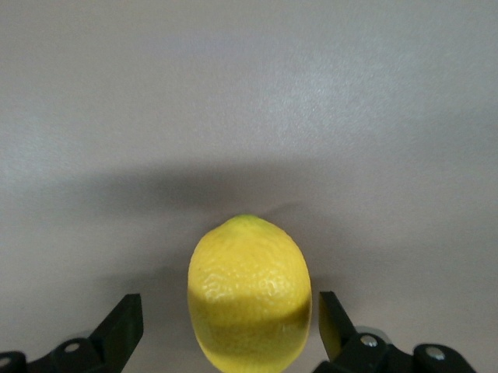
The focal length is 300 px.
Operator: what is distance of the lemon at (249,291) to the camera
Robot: About 13.4 cm.
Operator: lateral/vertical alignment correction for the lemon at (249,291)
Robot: 1.0 cm right and 1.7 cm up should do it.
